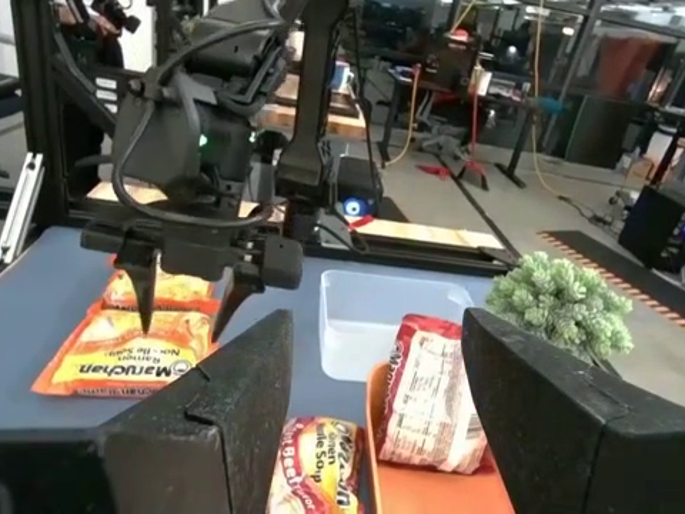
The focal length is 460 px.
[request] From the camera's viewpoint, is the spot at (214,197) closer in than the spot at (644,133)? (yes/no)
[reply] Yes
[request] How far is it from the spot at (32,103) over to the spot at (644,133)? (Unit: feet) A rough figure will do.
[reply] 18 ft
[request] what is the distance from camera to the spot at (575,76) minus the distance to the spot at (32,103)
(Unit: feet) A rough figure will do.
[reply] 13 ft
[request] Next: the spot at (186,236) or the spot at (611,260), which is closer to the camera?
[reply] The spot at (186,236)
[request] For the log: distance between the spot at (575,76) and the spot at (518,180)? (Unit: feet) A rough figure will do.
[reply] 4 ft
[request] What's the as-the-crow-flies distance from the spot at (214,197) to the spot at (611,260)? (Unit: feet) A rough figure will do.
[reply] 12 ft
